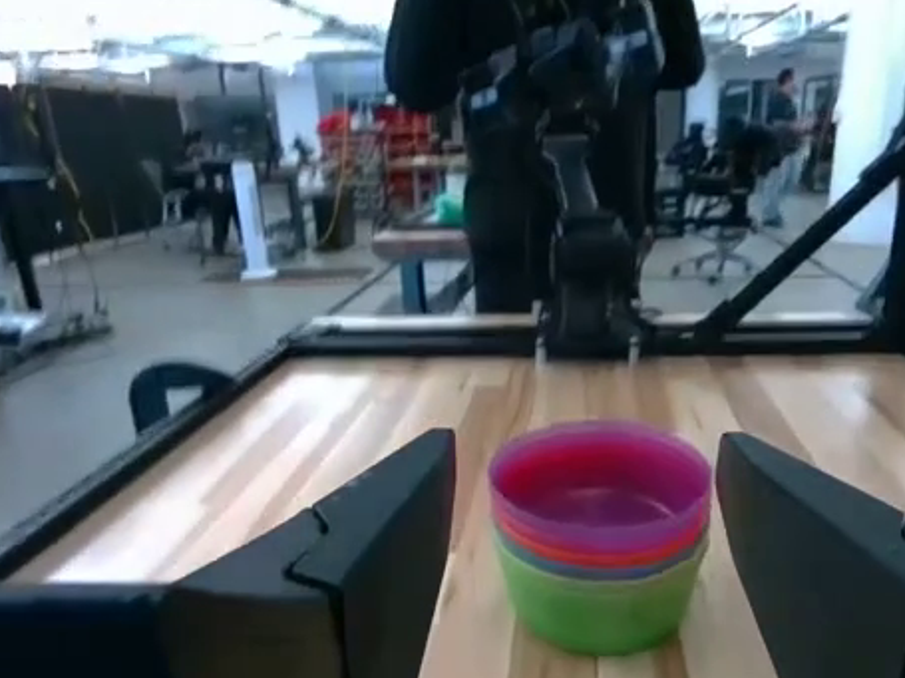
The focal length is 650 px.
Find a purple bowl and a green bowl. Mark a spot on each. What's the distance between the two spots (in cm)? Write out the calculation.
Purple bowl: at (599, 482), depth ≈ 39.4 cm
Green bowl: at (599, 617), depth ≈ 31.4 cm
Difference across the image ≈ 5.1 cm
Depth difference = 39.4 − 31.4 = 8.0 cm
Total distance = √(difference across the image² + depth difference²) = √(5.1² + 8.0²) = 9.5 cm
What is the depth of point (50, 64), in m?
4.321
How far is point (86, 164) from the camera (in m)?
4.475
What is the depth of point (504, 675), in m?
0.316
